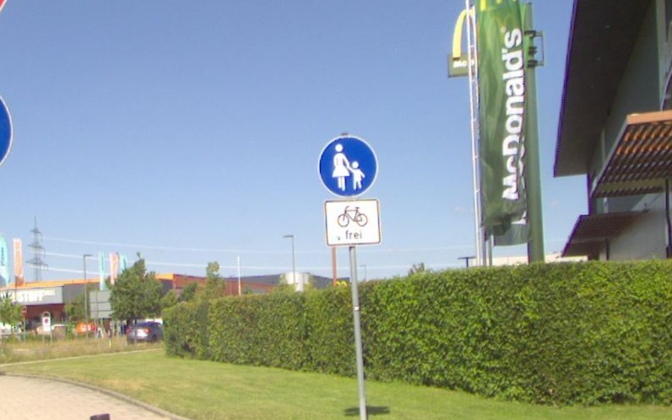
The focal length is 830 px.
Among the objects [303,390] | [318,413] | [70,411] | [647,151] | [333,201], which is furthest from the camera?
[647,151]

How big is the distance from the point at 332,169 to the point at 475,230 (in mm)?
15664

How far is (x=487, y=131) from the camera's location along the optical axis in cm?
2374

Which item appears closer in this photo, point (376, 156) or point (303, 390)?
point (376, 156)

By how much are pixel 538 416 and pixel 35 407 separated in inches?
273

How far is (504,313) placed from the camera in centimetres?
1117

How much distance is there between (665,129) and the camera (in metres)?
15.7

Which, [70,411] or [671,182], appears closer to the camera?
[70,411]

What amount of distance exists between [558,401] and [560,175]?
45039 mm

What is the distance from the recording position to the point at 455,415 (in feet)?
33.2

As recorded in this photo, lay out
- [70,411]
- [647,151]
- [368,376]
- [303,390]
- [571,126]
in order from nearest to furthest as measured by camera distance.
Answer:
[70,411] → [303,390] → [368,376] → [647,151] → [571,126]

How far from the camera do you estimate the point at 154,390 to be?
42.5 feet

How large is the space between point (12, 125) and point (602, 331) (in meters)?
7.75

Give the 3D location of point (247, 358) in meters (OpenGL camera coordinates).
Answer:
(-2.03, -3.27, -18.95)

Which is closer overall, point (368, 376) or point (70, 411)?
point (70, 411)

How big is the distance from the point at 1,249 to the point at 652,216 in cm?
5967

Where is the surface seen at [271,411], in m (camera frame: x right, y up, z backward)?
(-0.78, -2.36, -9.97)

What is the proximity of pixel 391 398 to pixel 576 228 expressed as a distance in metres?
23.4

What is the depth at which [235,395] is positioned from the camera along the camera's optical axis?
12.6 meters

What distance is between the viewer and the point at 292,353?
17.0m

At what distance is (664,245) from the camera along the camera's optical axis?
77.0 feet

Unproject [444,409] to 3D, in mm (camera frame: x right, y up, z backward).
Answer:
(1307, -2377, -10450)

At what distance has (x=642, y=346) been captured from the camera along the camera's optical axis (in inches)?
403
